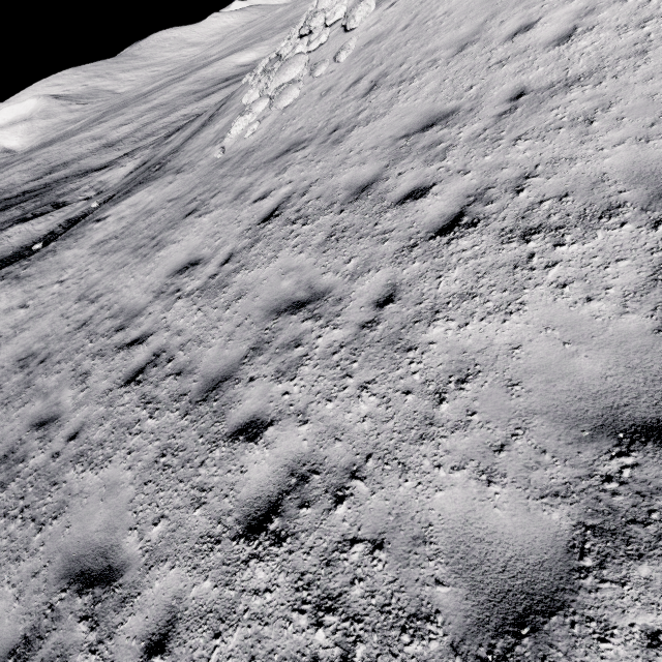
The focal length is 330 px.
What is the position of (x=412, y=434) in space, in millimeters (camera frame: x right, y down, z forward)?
(764, 978, 3115)

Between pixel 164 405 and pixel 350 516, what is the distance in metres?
3.53

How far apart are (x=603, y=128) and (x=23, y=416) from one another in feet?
37.2

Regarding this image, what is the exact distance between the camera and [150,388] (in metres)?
5.60

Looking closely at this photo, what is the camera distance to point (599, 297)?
9.96ft

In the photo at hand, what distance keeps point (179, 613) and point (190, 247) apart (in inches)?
287

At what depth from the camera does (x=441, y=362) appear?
3387 millimetres

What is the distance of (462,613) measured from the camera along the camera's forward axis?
2260 mm

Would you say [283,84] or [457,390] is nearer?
[457,390]

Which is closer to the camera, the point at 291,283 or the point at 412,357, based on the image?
the point at 412,357

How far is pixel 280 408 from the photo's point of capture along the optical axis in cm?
404

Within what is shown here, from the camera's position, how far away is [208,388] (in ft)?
16.1

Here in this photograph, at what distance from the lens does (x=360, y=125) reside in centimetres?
739

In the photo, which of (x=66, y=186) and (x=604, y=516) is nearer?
(x=604, y=516)

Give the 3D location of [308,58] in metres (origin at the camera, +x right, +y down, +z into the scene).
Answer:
(-0.79, -9.66, 11.73)

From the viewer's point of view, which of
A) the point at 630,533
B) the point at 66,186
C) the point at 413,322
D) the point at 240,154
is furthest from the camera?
the point at 66,186

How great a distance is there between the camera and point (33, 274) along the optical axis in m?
14.3

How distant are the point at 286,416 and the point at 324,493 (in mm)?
1043

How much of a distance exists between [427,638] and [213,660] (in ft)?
6.09

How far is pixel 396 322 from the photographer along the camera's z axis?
12.9 ft

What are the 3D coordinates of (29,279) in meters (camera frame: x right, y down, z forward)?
(-12.77, -2.17, 14.02)

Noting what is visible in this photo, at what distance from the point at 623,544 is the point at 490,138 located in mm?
5199

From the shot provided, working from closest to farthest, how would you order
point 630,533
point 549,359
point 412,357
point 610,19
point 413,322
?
point 630,533, point 549,359, point 412,357, point 413,322, point 610,19
